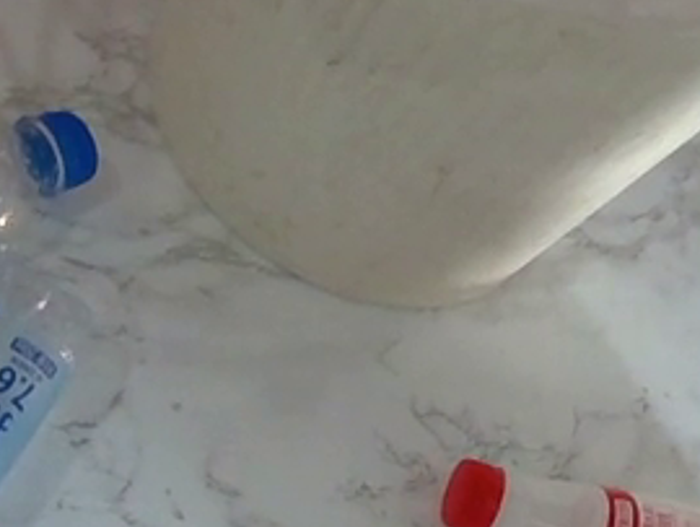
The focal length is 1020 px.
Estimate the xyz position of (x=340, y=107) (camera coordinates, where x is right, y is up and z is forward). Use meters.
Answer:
(-0.002, 0.056, 0.376)

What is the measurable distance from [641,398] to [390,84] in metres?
0.250

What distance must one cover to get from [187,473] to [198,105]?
15.1cm

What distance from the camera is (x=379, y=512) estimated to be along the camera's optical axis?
0.417m

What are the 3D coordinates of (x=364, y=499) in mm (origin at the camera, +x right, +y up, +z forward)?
(6, -97, 417)

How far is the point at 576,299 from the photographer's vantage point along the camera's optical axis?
0.535 meters

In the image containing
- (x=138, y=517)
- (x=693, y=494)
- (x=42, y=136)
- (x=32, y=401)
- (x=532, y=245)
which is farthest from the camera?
(x=693, y=494)

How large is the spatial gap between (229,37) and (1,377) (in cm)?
15.4

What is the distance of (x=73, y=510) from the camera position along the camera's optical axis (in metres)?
0.368

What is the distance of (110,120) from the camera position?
463mm

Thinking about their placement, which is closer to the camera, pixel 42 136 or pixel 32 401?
pixel 32 401

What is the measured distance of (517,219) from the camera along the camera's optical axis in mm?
414

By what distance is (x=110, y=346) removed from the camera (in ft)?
1.335

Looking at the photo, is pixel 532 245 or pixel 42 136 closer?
pixel 42 136

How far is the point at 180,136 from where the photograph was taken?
0.456m

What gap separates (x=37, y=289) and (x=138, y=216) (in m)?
0.073

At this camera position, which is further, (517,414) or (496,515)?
(517,414)

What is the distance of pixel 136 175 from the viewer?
45.5 cm

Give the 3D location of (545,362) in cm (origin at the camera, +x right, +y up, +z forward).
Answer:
(9.8, -5.0, 50.1)

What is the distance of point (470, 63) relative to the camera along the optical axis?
0.336 m

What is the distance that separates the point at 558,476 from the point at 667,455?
0.249ft

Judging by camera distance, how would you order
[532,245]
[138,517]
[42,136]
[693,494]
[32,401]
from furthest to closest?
[693,494], [532,245], [42,136], [138,517], [32,401]

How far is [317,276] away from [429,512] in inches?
4.50
